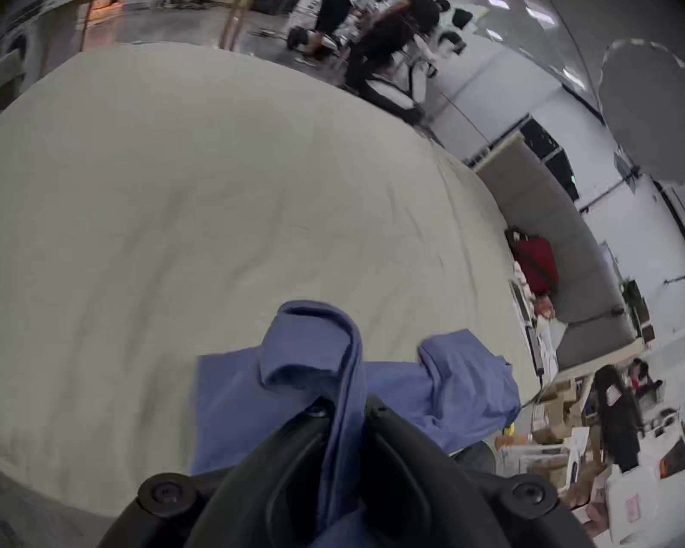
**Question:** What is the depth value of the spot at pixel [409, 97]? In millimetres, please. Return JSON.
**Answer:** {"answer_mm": 2035}

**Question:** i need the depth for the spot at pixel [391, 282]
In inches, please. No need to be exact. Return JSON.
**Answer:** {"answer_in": 14}

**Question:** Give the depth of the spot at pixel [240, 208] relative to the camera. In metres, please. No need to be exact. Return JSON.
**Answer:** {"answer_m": 0.29}

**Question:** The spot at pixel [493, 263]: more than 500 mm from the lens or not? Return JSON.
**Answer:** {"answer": true}

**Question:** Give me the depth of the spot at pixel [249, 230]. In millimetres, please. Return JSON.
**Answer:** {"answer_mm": 279}

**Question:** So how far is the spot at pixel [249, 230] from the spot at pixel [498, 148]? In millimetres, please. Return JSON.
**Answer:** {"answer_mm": 1378}

